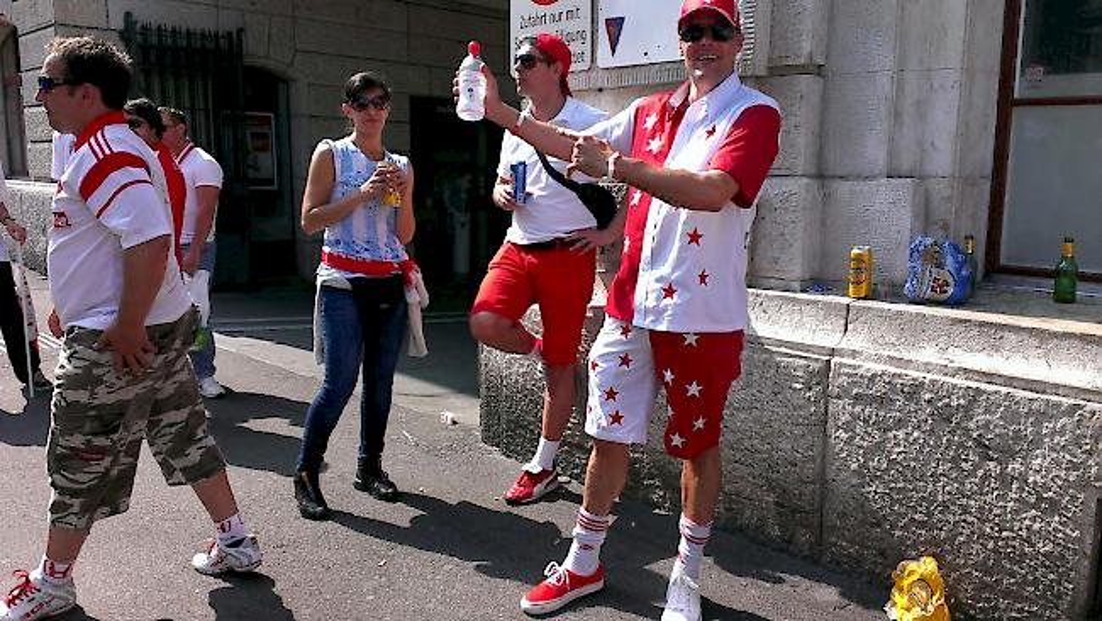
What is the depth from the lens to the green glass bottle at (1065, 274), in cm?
336.7
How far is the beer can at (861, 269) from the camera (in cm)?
355.1
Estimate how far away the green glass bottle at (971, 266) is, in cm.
354.1
